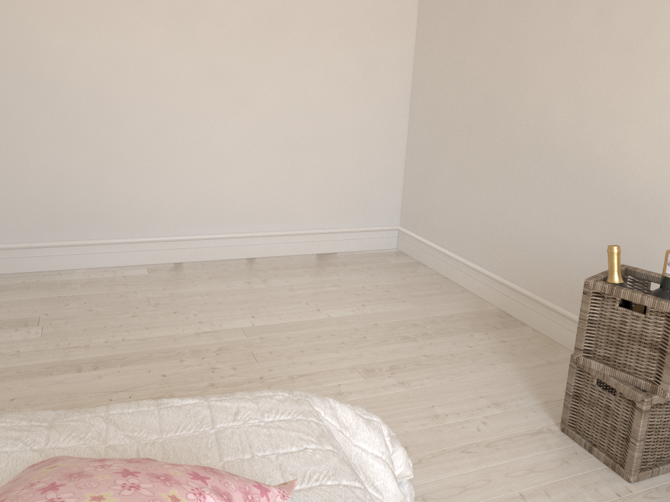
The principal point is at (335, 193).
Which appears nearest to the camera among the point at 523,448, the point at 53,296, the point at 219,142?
the point at 523,448

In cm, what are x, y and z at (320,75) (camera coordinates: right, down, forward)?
(-8, -70, 342)

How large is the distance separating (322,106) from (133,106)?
1072 millimetres

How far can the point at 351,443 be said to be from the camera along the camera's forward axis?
43.2 inches

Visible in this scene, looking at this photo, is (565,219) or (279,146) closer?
(565,219)

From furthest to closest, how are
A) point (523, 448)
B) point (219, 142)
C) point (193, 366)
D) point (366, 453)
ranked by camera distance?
point (219, 142) > point (193, 366) > point (523, 448) > point (366, 453)

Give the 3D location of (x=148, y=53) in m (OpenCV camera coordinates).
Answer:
(-0.98, -0.73, 3.03)

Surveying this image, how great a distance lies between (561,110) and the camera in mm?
2519

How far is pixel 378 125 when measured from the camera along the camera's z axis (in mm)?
3639

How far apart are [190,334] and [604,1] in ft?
7.08

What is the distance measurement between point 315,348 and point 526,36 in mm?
1721

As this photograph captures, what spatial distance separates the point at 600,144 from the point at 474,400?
3.72 ft

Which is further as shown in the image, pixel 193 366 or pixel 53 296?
pixel 53 296

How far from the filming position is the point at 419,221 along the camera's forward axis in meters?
3.62

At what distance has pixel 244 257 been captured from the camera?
11.3 ft

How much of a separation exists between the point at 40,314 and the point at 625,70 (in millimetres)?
2613

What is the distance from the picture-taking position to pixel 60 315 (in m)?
2.51

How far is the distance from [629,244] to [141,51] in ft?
8.10

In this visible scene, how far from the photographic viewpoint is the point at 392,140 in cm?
370

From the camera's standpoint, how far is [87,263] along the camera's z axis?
10.2ft

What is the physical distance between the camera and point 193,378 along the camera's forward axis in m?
2.06

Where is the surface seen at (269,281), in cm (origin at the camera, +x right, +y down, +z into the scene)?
(-35, 47, 309)

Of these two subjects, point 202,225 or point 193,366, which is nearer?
point 193,366
